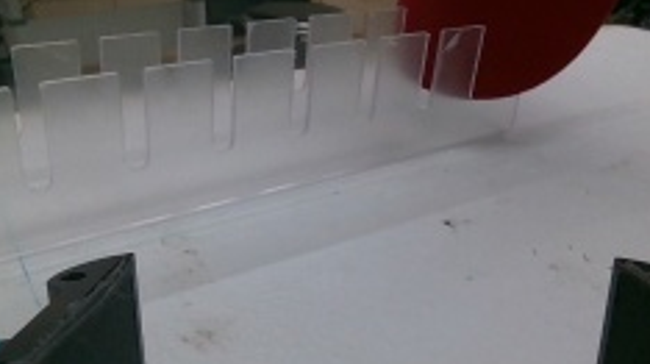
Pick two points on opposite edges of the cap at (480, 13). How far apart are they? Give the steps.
Real span ≈ 10.7 cm
Edge pixels: (401, 13), (609, 13)
Span in the image = 609 - 401 = 208 px
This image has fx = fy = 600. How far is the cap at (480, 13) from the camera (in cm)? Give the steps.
Depth = focal length * real span / span in the image = 600 * 10.7 / 208 = 30.9 cm
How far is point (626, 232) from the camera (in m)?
0.27
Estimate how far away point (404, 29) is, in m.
0.33
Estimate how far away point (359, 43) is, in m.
0.28
